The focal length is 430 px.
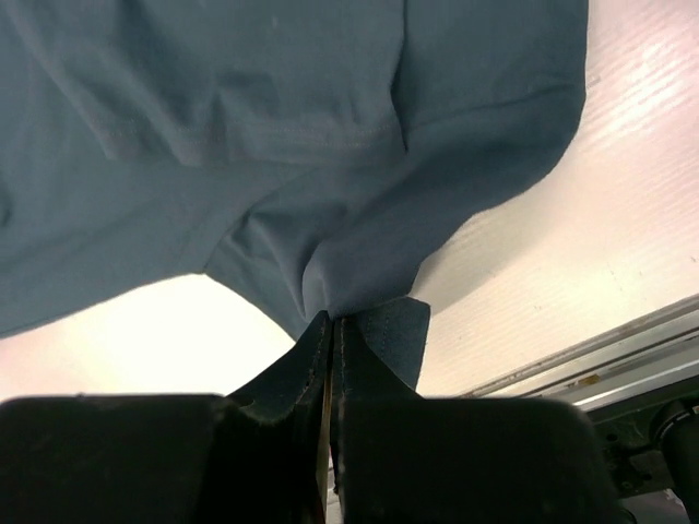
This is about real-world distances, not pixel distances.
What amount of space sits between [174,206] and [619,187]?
0.778 feet

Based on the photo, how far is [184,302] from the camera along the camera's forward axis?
11.90 inches

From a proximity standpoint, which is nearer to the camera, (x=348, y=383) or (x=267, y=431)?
(x=267, y=431)

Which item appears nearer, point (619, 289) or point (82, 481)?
point (82, 481)

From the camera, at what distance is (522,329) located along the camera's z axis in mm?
247

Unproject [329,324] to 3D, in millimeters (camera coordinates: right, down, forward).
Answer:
(-7, 18, 129)

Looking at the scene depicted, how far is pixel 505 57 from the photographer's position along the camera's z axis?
176mm

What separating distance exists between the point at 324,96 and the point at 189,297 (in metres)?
0.173

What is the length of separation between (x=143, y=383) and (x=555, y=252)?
0.333 m

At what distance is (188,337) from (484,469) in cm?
32.0

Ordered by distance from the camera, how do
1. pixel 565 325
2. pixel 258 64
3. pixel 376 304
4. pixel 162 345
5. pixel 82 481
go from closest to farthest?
pixel 82 481
pixel 376 304
pixel 258 64
pixel 565 325
pixel 162 345

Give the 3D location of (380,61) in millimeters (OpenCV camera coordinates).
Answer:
(13, -89, 188)

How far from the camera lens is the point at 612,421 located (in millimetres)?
263

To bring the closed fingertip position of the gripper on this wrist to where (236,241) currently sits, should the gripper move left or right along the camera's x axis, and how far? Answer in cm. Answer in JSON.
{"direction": "left", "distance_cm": 6.2}

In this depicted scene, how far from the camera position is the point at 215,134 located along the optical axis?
21.8 centimetres

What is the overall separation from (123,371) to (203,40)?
0.916 ft

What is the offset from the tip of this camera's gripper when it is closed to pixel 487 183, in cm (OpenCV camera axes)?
(6.7, -5.6, 4.7)

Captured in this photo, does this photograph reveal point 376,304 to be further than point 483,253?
No

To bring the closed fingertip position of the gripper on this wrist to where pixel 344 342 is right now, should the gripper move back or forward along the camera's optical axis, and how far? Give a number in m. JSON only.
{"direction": "back", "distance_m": 0.038}

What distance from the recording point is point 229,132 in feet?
0.717

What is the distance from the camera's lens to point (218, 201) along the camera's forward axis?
0.247 m

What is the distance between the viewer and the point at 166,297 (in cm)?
30.4

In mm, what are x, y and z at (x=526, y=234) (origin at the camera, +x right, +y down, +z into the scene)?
(89, -16, 219)

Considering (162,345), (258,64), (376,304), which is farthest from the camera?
(162,345)

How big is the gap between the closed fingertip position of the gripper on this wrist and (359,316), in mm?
15

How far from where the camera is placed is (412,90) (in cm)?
19.3

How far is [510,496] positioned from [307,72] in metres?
0.203
